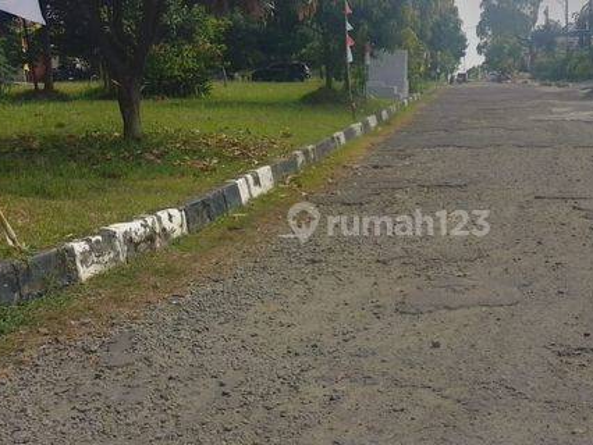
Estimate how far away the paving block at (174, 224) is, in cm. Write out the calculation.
Endpoints: (167, 208), (179, 237)
True span ≈ 22.6 cm
Span in the image = √((179 - 167)² + (237 - 208)²) = 31 px
Focal length ≈ 900 px
Distance from the camera = focal length · true span / span in the image = 900 · 22.6 / 31 = 656.1 cm
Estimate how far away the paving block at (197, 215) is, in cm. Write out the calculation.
Endpoints: (186, 223), (211, 211)
True span ≈ 22.0 cm
Span in the image = √((211 - 186)² + (223 - 211)²) = 28 px
Distance from the camera = focal length · true span / span in the image = 900 · 22.0 / 28 = 707.1 cm
